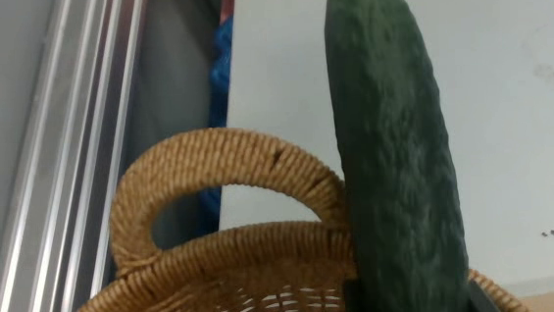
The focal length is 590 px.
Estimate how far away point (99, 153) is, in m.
0.438
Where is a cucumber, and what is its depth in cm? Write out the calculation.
Location: (390, 131)
Endpoints: (347, 195), (454, 179)
Apparent span = sqrt((454 - 347)**2 + (195 - 179)**2) = 108 px
True span ~ 2.8 cm
Depth = focal length * true span / apparent span = 590 * 2.8 / 108 = 15.3 cm
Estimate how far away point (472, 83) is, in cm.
34.4
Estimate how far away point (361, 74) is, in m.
0.148
